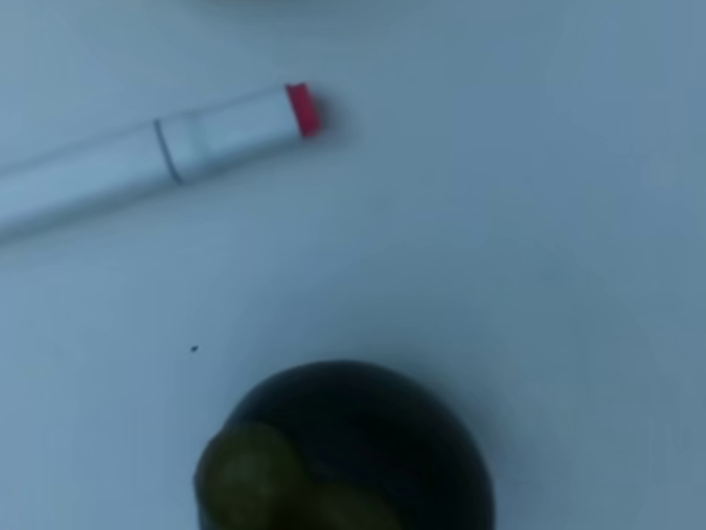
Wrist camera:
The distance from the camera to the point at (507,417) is 23 centimetres.
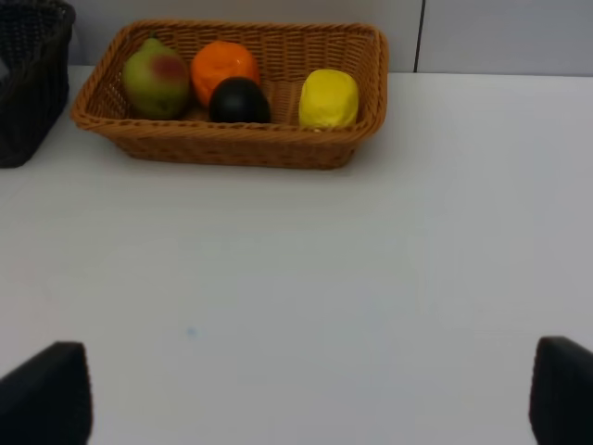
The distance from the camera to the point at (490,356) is 41 centimetres.
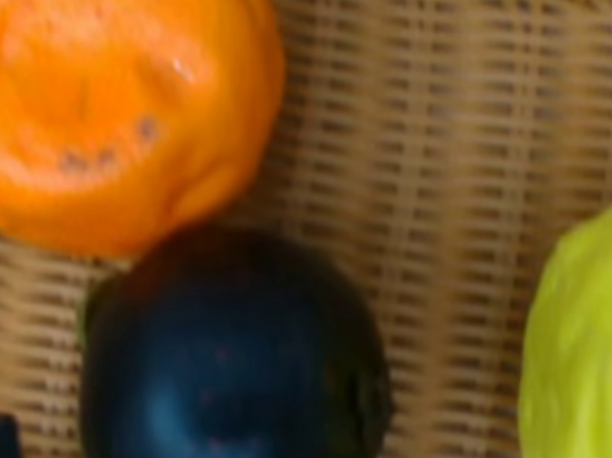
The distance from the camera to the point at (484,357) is 23 centimetres.
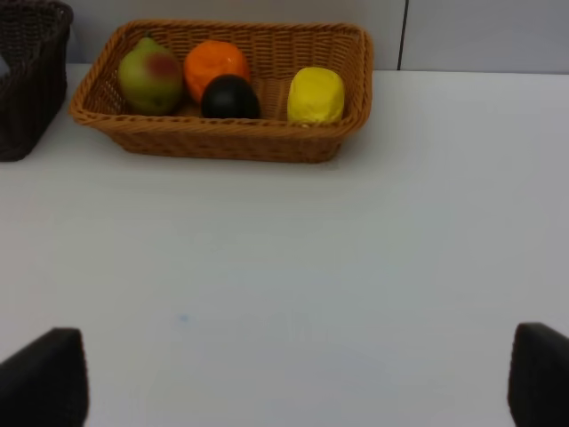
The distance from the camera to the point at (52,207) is 53 centimetres.
